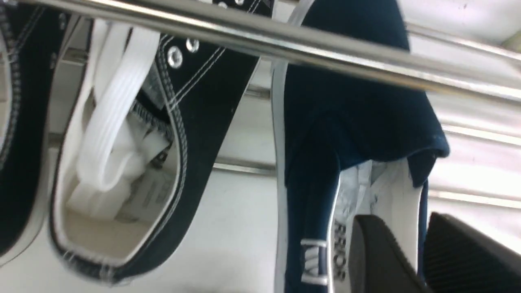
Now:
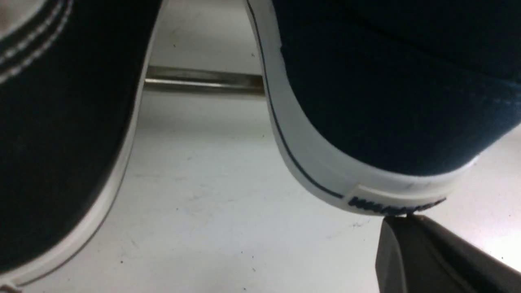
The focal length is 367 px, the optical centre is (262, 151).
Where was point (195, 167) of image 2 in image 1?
[225, 206]
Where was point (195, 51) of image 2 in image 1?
[239, 116]
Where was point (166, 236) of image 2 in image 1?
[199, 252]
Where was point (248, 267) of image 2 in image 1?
[248, 281]
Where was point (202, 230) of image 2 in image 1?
[222, 252]
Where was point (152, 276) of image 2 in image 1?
[187, 277]
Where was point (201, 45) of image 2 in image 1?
[244, 112]
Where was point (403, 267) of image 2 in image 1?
on the gripper
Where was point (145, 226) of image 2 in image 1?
[187, 243]
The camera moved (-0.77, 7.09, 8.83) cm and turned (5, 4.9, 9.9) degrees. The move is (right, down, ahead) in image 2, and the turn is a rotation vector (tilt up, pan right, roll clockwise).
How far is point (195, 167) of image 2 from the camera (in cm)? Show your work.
In image 1: (225, 206)
Lens distortion: small
Corrected for the turn = (225, 206) rotated by (-5, -4.9, -9.9) degrees = (205, 248)
Parallax in y = 248 − 167 = 81 px
Pixels from centre = 248 − 151 = 97 px
Depth = (focal length × move down − pixels from centre × move ahead) ÷ parallax = (367 × 7.09 − 97 × 8.83) ÷ 81 = (2602.03 − 856.51) ÷ 81 = 1745.52 ÷ 81 = 21.5 cm
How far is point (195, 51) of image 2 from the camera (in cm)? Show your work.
In image 1: (239, 116)
Lens distortion: small
Corrected for the turn = (239, 116) rotated by (-5, -4.9, -9.9) degrees = (205, 155)
Parallax in y = 155 − 51 = 104 px
Pixels from centre = 155 − 151 = 4 px
Depth = (focal length × move down − pixels from centre × move ahead) ÷ parallax = (367 × 7.09 − 4 × 8.83) ÷ 104 = (2602.03 − 35.32) ÷ 104 = 2566.71 ÷ 104 = 24.7 cm
